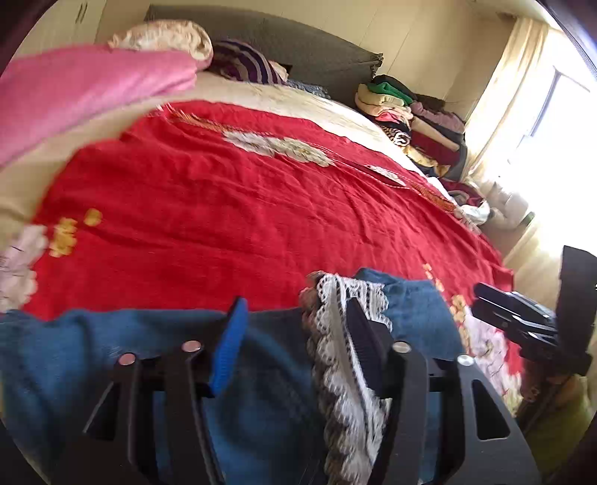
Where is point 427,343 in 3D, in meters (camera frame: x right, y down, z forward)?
(0.110, 0.082, 0.158)

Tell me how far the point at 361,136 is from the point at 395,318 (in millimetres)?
811

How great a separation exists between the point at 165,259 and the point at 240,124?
0.359m

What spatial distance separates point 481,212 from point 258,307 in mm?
1659

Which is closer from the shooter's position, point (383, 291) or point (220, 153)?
point (383, 291)

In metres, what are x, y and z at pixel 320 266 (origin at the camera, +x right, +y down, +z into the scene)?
(0.022, 0.019, 0.208)

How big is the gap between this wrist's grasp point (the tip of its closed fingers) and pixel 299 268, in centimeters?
6.9

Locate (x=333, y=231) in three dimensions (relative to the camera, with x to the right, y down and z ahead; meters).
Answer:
(0.040, -0.016, 0.251)

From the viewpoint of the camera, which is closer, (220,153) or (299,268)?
(299,268)

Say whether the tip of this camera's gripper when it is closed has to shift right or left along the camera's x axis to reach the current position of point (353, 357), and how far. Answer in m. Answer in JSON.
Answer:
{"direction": "right", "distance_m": 0.033}

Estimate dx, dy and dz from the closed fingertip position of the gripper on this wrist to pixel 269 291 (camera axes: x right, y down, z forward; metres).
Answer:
(-0.020, 0.000, 0.040)

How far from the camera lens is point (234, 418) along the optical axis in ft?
0.295

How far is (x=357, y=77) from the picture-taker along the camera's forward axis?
1527 mm

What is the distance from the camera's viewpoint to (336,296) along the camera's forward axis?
144mm

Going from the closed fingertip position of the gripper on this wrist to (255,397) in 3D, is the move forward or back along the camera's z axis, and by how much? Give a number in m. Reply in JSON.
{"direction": "back", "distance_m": 0.030}

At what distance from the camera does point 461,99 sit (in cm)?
151.0

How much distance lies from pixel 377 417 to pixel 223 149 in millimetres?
319

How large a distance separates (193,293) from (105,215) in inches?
4.57

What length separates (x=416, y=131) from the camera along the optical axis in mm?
1415

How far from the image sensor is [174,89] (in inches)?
20.79

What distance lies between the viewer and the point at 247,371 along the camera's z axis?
108 mm

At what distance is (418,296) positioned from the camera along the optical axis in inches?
7.48

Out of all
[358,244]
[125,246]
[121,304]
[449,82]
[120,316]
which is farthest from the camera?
[449,82]

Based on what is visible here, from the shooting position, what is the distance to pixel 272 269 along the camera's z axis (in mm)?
186

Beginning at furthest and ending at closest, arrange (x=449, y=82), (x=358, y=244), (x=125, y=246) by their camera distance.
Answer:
1. (x=449, y=82)
2. (x=358, y=244)
3. (x=125, y=246)

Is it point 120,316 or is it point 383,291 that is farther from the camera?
point 383,291

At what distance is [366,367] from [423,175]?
0.876 m
